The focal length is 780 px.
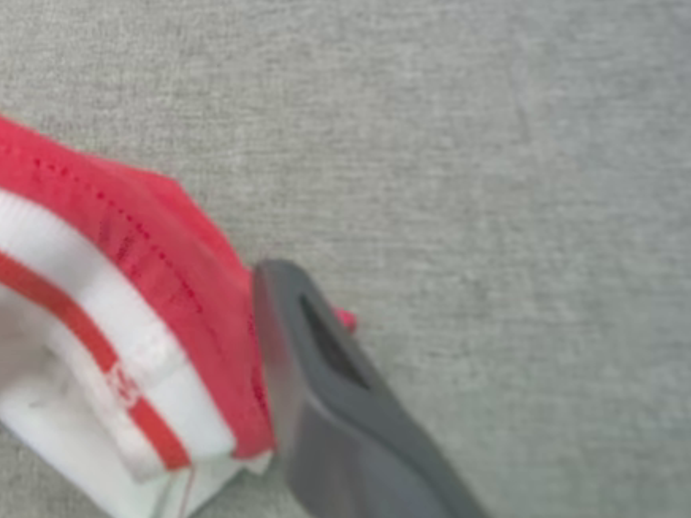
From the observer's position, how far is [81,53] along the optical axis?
189 mm

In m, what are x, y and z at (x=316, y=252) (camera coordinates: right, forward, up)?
(-0.006, 0.157, 0.001)

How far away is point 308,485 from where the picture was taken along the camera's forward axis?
0.288 ft

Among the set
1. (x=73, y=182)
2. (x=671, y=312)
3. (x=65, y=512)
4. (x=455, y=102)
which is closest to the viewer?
(x=73, y=182)

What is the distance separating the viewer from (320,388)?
8.6 cm

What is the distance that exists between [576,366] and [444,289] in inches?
0.96

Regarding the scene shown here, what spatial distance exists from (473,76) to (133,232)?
0.349 feet

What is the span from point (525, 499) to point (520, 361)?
0.077 ft

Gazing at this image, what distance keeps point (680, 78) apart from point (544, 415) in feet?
0.274

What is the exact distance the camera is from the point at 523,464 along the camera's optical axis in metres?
0.139

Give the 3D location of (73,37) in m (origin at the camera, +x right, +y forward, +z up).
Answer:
(-0.069, 0.193, 0.059)

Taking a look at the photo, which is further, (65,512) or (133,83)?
(133,83)

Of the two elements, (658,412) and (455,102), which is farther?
(455,102)

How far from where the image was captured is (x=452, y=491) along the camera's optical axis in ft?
0.259

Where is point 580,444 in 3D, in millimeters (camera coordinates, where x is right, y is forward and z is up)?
(36, 142, -29)

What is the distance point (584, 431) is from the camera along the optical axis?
0.468 ft

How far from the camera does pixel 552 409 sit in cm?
14.4

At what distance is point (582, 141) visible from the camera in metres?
0.175

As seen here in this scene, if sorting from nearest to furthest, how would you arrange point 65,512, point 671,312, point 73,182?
point 73,182 < point 65,512 < point 671,312

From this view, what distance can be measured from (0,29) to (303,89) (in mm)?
88

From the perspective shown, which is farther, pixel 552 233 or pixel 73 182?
pixel 552 233

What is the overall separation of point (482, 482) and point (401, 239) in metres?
0.047

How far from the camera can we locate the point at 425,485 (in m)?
0.078
